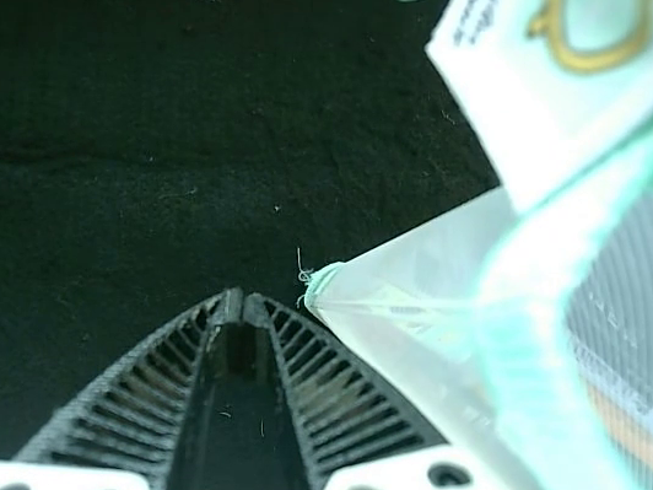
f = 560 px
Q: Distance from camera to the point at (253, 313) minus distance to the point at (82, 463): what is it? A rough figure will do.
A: Around 0.05 m deeper.
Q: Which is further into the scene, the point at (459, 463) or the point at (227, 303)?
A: The point at (227, 303) is the more distant one.
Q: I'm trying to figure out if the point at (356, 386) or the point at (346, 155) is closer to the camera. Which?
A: Going with the point at (356, 386).
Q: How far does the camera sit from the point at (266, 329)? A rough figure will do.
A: Roughly 0.12 m.
